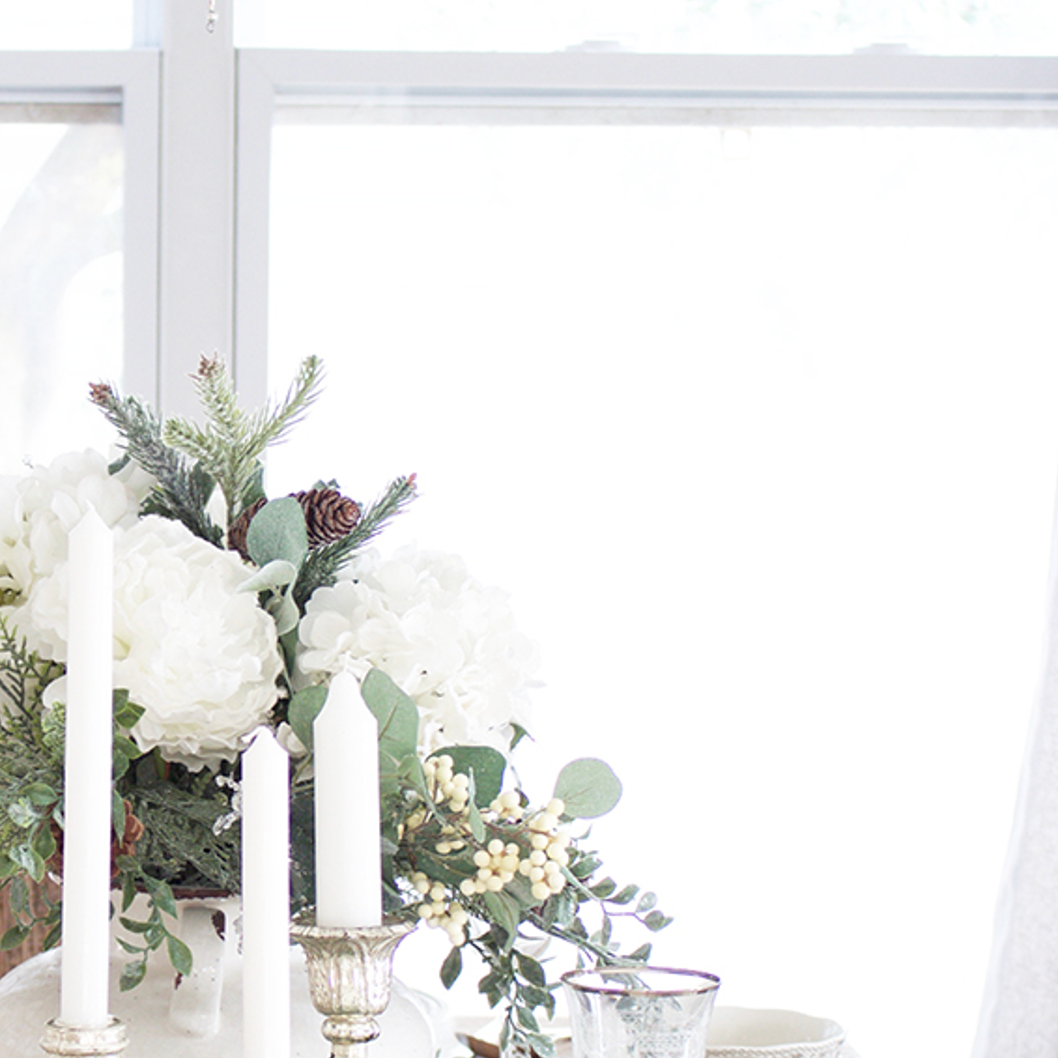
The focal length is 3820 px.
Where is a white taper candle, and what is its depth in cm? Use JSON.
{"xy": [85, 778], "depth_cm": 179.9}
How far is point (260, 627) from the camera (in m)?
1.975
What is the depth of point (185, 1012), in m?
2.048
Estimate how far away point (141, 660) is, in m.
1.936
